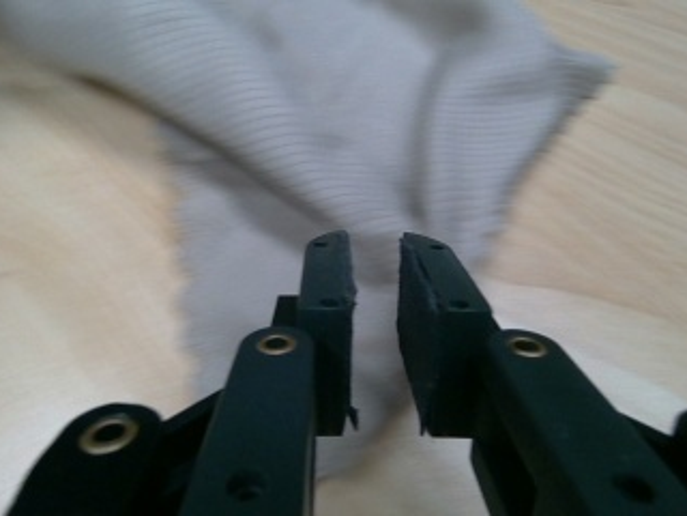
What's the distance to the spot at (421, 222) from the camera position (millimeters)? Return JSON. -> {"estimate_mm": 145}
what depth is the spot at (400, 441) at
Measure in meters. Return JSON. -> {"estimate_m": 0.124}
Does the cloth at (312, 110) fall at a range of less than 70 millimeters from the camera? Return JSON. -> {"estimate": false}
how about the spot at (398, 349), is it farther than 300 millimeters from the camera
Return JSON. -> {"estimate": false}
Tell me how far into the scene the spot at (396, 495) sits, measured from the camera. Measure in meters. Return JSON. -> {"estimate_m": 0.117}
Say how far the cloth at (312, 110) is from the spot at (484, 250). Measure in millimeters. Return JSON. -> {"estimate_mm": 79}
